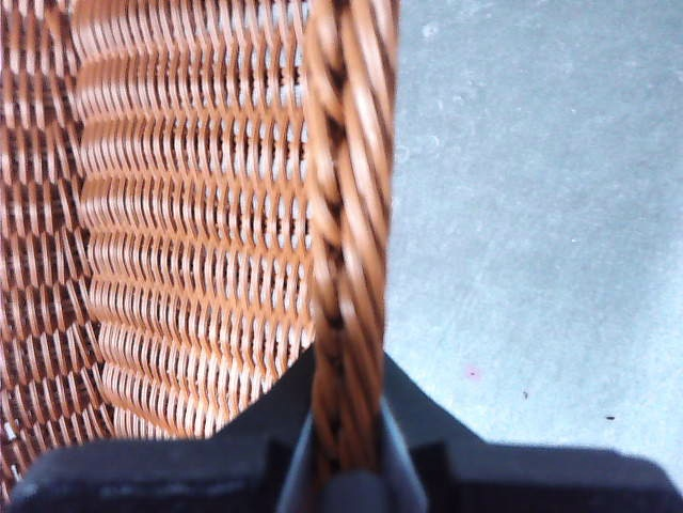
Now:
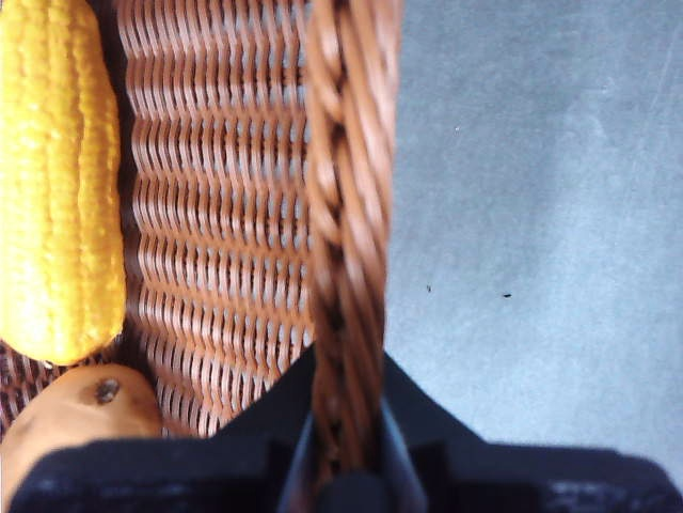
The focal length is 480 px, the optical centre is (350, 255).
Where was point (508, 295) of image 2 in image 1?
[612, 418]
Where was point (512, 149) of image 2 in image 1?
[631, 268]
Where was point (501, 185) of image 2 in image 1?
[614, 302]
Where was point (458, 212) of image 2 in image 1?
[565, 322]
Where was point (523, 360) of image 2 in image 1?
hidden
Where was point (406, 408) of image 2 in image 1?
on the gripper
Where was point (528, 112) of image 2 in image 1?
[651, 234]
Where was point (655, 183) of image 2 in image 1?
out of view
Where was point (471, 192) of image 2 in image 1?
[581, 305]
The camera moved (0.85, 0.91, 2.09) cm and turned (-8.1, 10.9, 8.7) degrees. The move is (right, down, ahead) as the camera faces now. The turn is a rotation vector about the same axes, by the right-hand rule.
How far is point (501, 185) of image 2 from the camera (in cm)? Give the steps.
Match in image 1: (614, 302)
Lens distortion: small
Corrected for the turn = (614, 302) rotated by (8.1, -10.9, -8.7) degrees = (504, 202)
Shift in y = 202 - 185 = 17 px
Pixels from centre = 202 - 255 = -53 px
Depth = (focal length · move down - pixels from centre · move ahead) / shift = (480 · 0.91 - (-53) · 2.09) / 17 = (436.8 - (-110.77)) / 17 = 547.57 / 17 = 32.2 cm
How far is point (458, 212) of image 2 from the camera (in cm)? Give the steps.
Match in image 1: (565, 322)
Lens distortion: small
Corrected for the turn = (565, 322) rotated by (8.1, -10.9, -8.7) degrees = (464, 227)
Shift in y = 227 - 212 = 15 px
Pixels from centre = 227 - 255 = -28 px
Depth = (focal length · move down - pixels from centre · move ahead) / shift = (480 · 0.91 - (-28) · 2.09) / 15 = (436.8 - (-58.52)) / 15 = 495.32 / 15 = 33.0 cm
